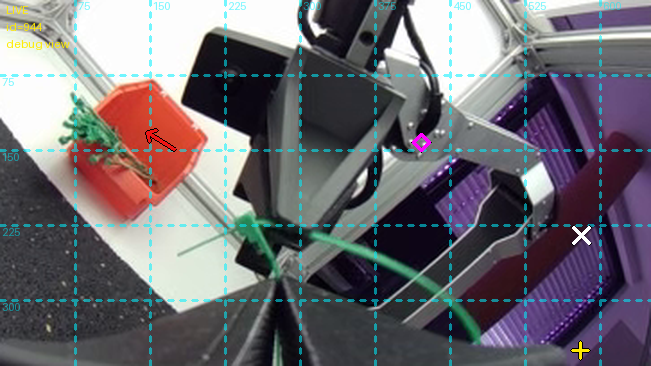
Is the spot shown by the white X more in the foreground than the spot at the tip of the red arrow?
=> no
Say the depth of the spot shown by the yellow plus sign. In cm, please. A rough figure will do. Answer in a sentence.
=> The depth is 292 cm.
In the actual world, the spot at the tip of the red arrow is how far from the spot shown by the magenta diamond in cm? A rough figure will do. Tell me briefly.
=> roughly 50 cm
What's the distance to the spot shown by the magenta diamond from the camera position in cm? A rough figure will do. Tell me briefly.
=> Maybe 29 cm.
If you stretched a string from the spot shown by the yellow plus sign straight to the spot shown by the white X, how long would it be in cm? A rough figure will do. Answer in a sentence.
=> That's roughly 145 cm.
